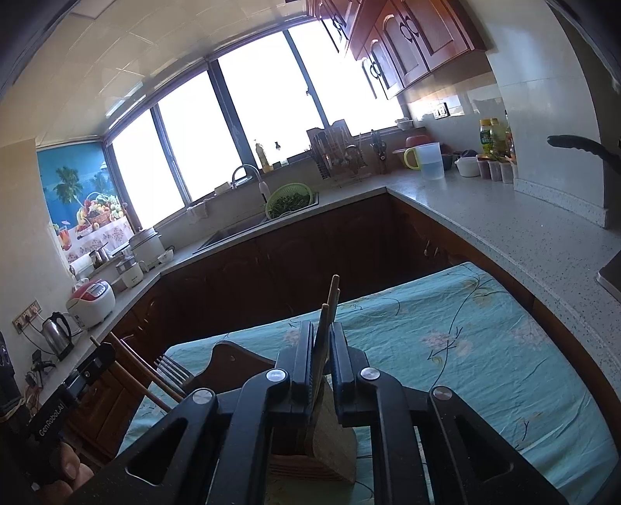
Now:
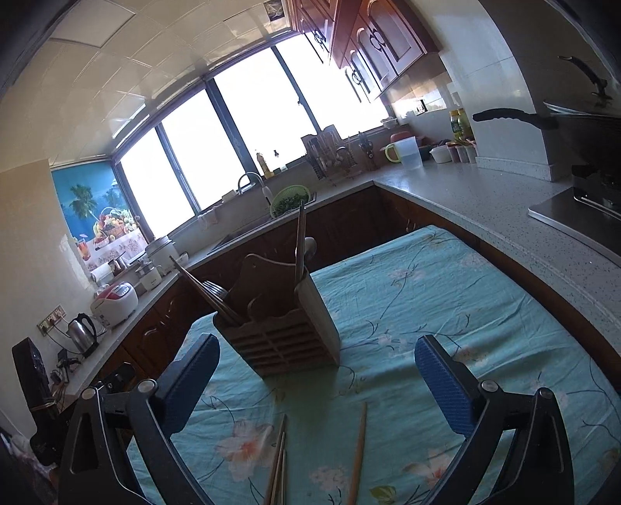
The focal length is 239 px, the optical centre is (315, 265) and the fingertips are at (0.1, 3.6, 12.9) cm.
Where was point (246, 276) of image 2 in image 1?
[221, 368]
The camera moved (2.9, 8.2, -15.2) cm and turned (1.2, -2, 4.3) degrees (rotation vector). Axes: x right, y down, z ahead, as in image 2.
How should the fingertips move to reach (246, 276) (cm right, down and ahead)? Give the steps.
Match in image 1: (221, 368)
Lens distortion: too large to triangulate
Depth by eye: about 33.2 cm
Right of the camera: about -9.9 cm
Down from the camera: about 1.5 cm
From the fingertips = (right, down, depth) - fingertips = (-9.9, 1.5, 33.2) - (0.1, 3.6, 12.9) = (-10.0, -2.1, 20.3) cm
Is that point where the fingertips would close? no
